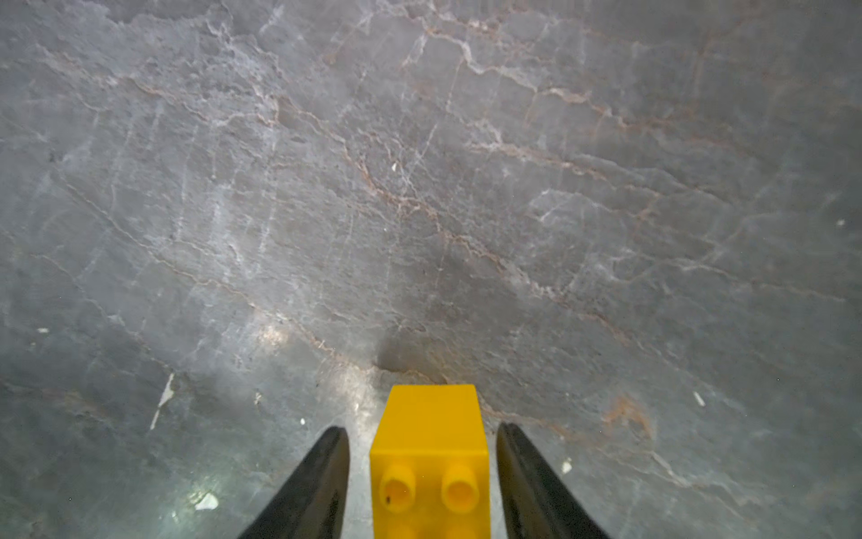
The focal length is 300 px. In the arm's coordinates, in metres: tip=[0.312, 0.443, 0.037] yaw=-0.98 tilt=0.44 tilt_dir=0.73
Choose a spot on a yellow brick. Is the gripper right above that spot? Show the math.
Yellow brick: pixel (431, 416)
Spot straight below the gripper: (424, 440)
Error right in the image ≈ 0.001 m
Error up in the image ≈ 0.007 m
Image right, in the arm's axes = (cos(yaw), sin(yaw)) = (cos(-0.98), sin(-0.98)) = (0.557, -0.830)
Image up, in the arm's axes = (-sin(yaw), cos(yaw)) = (0.830, 0.557)
Move = error right × image right + error up × image up = 0.001 × (0.557, -0.830) + 0.007 × (0.830, 0.557) = (0.006, 0.003) m
New position = tip + move = (0.312, 0.443) + (0.006, 0.003) = (0.318, 0.446) m
Distance to move = √(0.006² + 0.003²) = 0.007 m
Lined up (within 0.02 m)? 0.007 < 0.02, so yes
